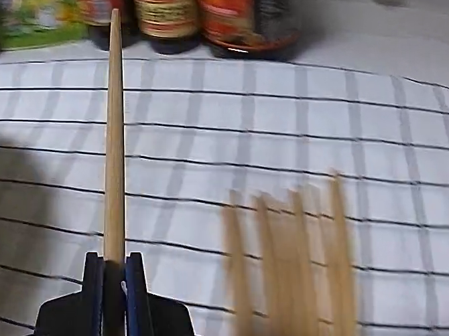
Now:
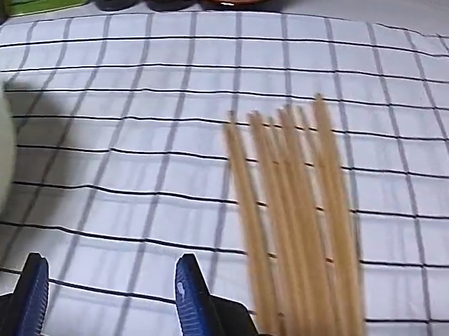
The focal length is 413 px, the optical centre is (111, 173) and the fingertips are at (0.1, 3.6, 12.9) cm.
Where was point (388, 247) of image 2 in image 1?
out of view
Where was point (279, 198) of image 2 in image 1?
[283, 310]
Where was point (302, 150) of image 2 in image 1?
[314, 244]
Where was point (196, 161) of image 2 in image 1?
[190, 255]
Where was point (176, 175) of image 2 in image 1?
[166, 271]
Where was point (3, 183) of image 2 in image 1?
out of view
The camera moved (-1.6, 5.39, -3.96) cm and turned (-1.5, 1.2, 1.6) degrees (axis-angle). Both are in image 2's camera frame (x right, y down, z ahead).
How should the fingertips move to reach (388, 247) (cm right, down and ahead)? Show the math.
Same point in image 1: out of view, so can't triangulate
Estimated depth ~ 22.0 cm
Right of the camera ~ 17.9 cm
Down from the camera ~ 4.8 cm
From the fingertips = (right, down, depth) - fingertips = (17.9, 4.8, 22.0) - (0.1, 3.6, 12.9) = (17.8, 1.2, 9.1) cm
Would the fingertips close on that exact spot? no
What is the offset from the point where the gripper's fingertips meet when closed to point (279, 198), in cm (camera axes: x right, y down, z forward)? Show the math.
Same point in image 1: (283, 310)
Lens distortion: too large to triangulate
Estimated depth ~ 26.2 cm
Right of the camera ~ 11.4 cm
Down from the camera ~ 1.7 cm
From the fingertips = (right, down, depth) - fingertips = (11.4, 1.7, 26.2) - (0.1, 3.6, 12.9) = (11.3, -1.9, 13.3) cm
Would the fingertips close on that exact spot? no
